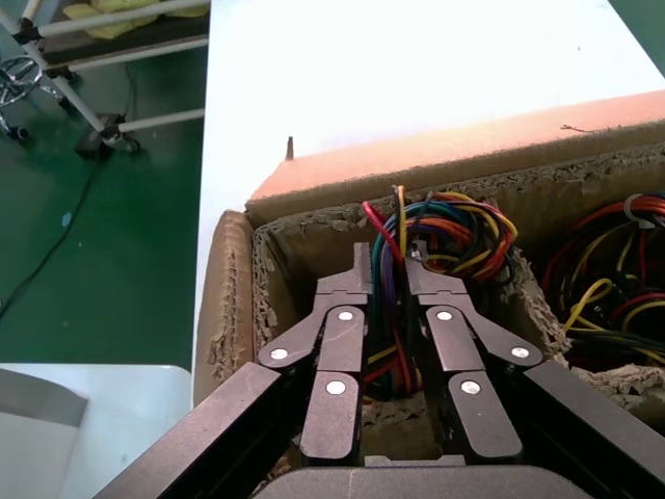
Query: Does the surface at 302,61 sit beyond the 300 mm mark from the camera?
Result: yes
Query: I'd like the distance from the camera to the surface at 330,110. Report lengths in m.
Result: 0.606 m
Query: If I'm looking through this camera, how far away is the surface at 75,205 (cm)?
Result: 163.5 cm
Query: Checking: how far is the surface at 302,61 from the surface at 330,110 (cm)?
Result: 11.5 cm
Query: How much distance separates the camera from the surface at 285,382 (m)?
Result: 0.096 m
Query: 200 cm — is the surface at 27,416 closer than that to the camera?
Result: yes
